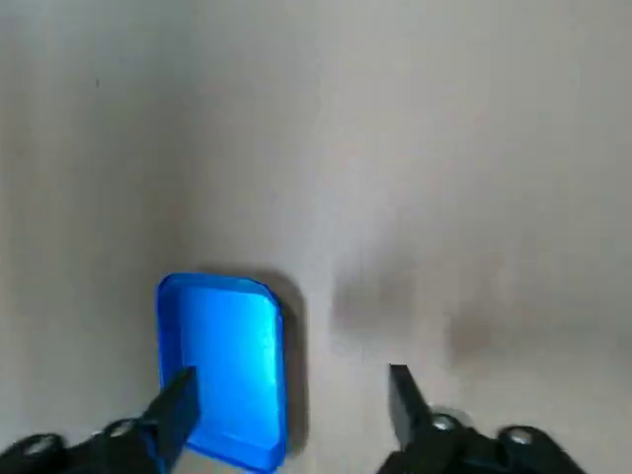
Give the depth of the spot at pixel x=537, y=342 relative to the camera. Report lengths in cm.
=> 15.2 centimeters
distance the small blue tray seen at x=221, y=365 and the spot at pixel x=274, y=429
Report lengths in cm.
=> 4.6 centimeters
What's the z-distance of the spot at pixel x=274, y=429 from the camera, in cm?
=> 21.0 centimeters
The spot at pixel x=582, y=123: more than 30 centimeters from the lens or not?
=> no
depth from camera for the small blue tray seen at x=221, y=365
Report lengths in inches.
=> 8.8 inches
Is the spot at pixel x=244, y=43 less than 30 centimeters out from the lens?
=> yes
